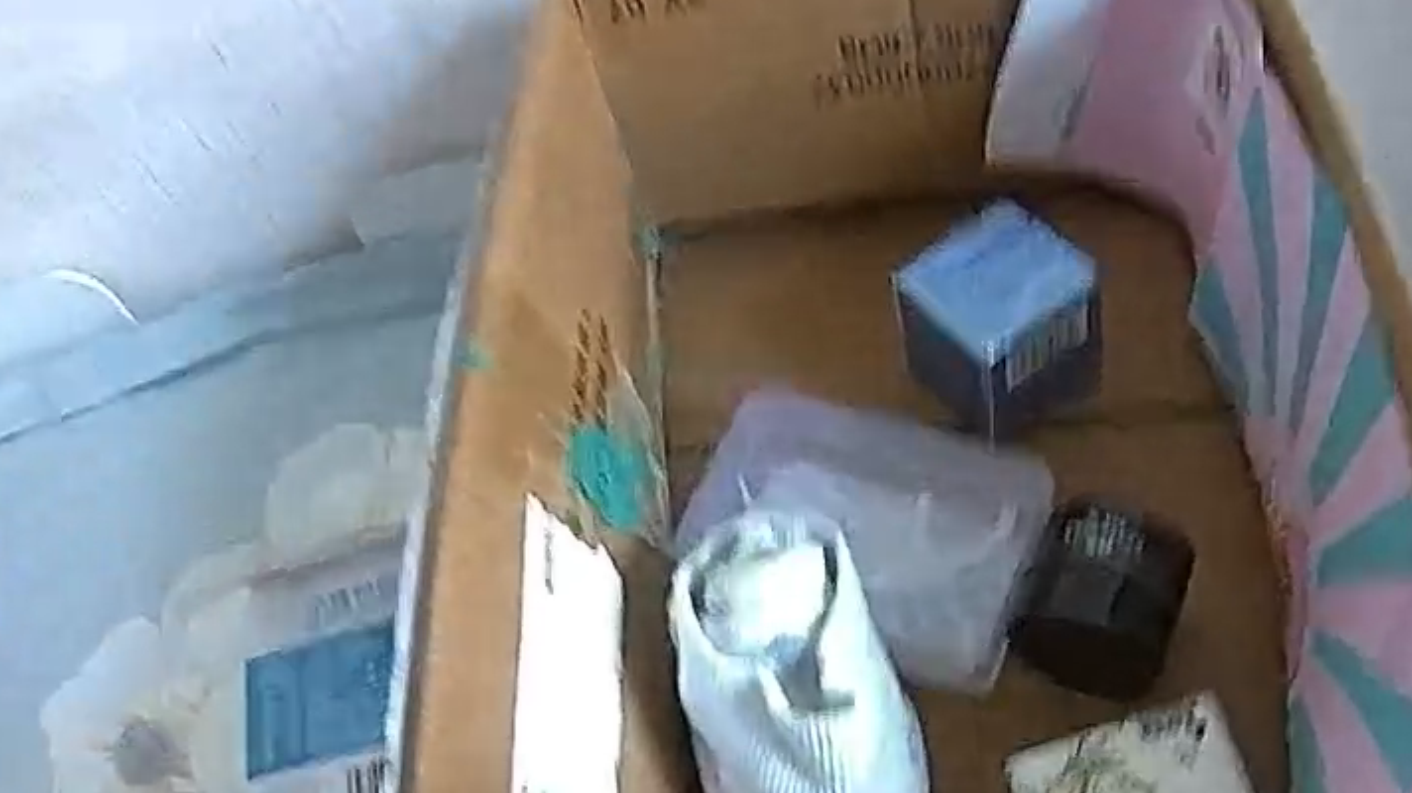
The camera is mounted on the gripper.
If this photo were flipped upside down, would the rolled white sock at <792, 722> appear below the black jar? Format: JSON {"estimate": "no"}
A scan reads the image's pixels row by row starting from the top. Which does it reach first, the black jar or the blue-and-white printed packet at <318, 740>? Format: JSON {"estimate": "the black jar"}
Someone meant to say 'the left one' of the blue-and-white printed packet at <318, 740> and the black jar, as the camera sees them, but said 'the right one' by mistake. Which did they intend, the blue-and-white printed packet at <318, 740> or the black jar? Format: JSON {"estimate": "the blue-and-white printed packet"}
If the arm carries something sideways from the rolled white sock at <792, 722> to the black jar, which direction does it move across the picture, left or right? Format: JSON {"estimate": "right"}
